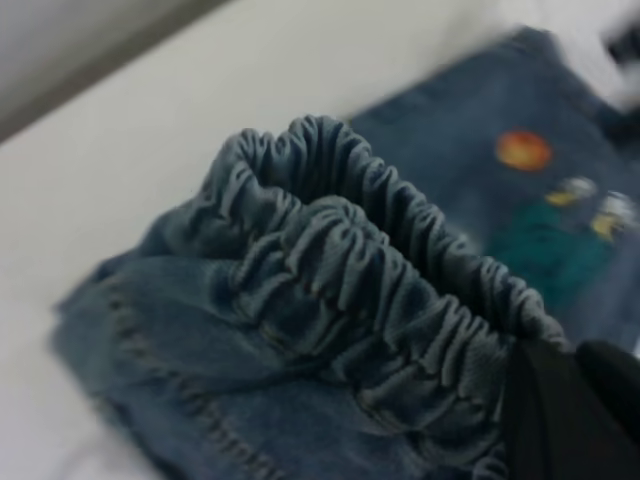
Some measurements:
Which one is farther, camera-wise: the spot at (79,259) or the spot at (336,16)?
spot at (336,16)
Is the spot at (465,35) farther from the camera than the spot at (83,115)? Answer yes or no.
yes
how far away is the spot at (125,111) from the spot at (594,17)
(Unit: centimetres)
40
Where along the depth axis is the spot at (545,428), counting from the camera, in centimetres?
9
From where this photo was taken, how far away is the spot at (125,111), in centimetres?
41
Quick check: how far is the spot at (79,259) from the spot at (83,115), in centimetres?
10
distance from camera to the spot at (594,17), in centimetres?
54
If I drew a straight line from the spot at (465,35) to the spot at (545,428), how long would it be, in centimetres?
46
